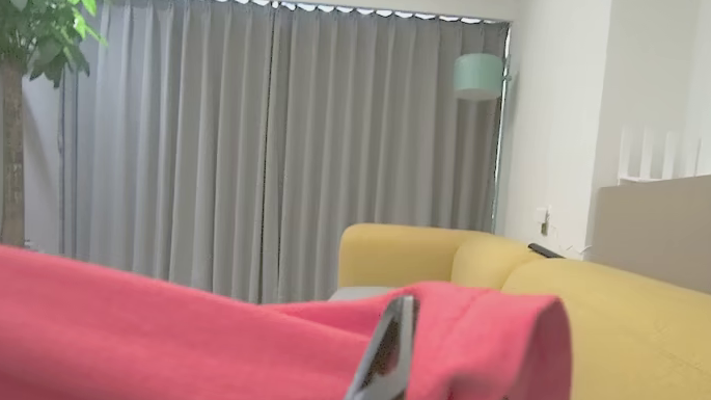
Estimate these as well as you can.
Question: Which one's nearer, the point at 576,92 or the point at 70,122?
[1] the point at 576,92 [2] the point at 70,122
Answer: [1]

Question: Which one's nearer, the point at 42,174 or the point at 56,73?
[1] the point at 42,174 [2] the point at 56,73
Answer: [2]

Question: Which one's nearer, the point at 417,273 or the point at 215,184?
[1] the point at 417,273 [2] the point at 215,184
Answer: [1]

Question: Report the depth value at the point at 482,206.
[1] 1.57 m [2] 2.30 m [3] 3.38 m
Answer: [3]

